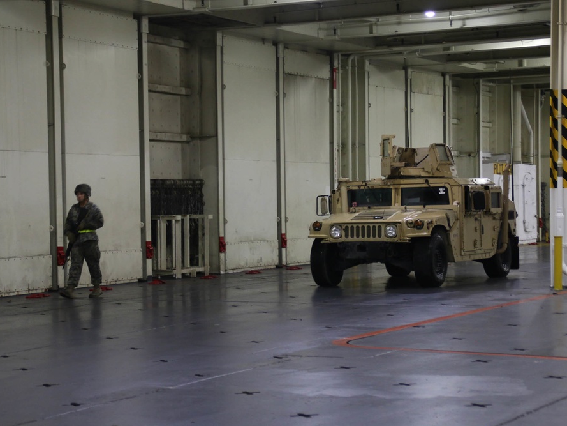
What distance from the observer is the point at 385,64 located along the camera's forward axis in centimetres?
2308

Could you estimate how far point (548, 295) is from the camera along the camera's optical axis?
12.9 metres

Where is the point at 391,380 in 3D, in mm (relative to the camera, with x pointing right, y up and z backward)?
(804, -1252, -6847)

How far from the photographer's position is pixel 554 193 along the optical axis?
45.0ft

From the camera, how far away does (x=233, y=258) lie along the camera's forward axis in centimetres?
1836

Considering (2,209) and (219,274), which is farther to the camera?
(219,274)

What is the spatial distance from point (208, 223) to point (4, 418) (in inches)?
484

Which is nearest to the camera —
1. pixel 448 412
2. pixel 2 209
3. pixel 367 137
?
pixel 448 412

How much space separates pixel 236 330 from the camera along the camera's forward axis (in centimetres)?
979

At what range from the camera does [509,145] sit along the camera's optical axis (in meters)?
27.4

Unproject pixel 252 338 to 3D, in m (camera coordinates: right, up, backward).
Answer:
(-0.31, -1.25, -9.15)

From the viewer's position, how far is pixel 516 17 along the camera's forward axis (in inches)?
712

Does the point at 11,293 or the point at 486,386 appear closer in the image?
the point at 486,386

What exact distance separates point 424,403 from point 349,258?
8.17 metres

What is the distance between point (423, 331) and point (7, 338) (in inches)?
170

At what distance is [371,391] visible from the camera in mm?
6478

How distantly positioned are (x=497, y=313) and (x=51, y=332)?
512 cm

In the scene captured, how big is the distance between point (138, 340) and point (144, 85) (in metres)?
8.15

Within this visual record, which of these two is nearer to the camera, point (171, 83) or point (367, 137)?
point (171, 83)

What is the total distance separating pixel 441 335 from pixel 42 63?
843 cm

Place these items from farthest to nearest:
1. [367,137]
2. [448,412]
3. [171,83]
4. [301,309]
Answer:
1. [367,137]
2. [171,83]
3. [301,309]
4. [448,412]

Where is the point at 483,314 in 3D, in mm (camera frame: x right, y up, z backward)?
(2345, -1192, -10798)

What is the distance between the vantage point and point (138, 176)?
16.4 m
